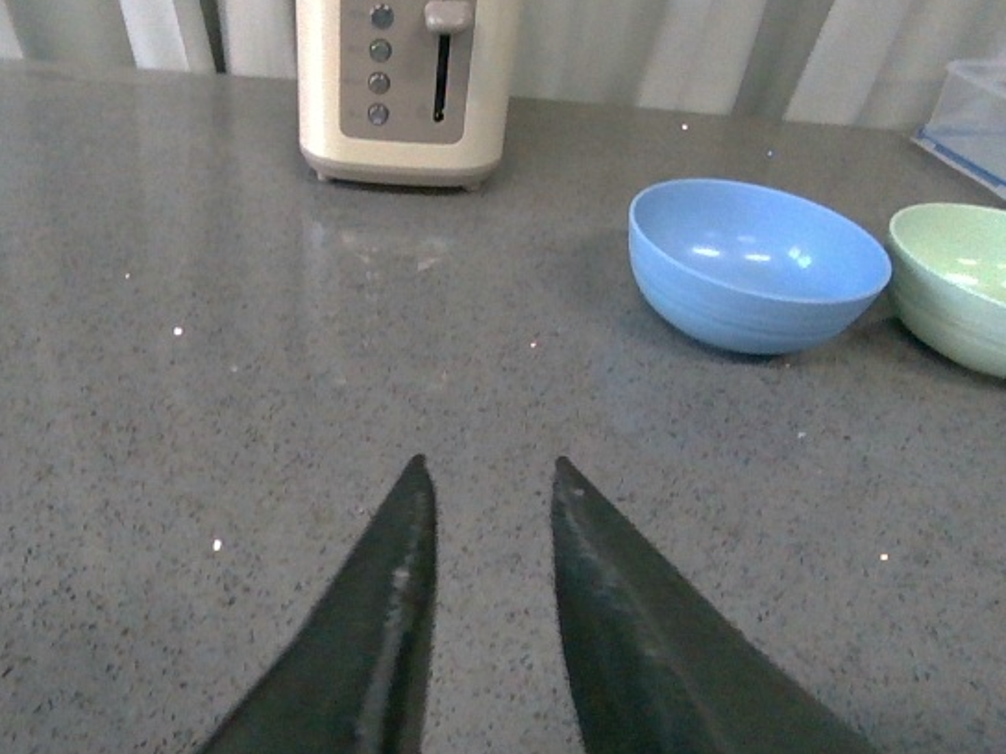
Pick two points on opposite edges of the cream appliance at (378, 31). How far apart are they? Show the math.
True size ≈ 14.3 cm
Edges: (297, 28), (515, 38)
Size in pixels = √((515 − 297)² + (38 − 28)²) = 218 px
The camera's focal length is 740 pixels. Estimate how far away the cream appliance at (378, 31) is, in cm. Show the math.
Depth = focal length × true size / size in pixels = 740 × 14.3 / 218 = 48.5 cm
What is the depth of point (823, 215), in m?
0.43
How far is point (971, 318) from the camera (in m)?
0.37
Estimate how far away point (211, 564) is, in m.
0.27
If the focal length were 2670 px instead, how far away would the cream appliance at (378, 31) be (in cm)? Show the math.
Depth = focal length × true size / size in pixels = 2670 × 14.3 / 218 = 175.1 cm
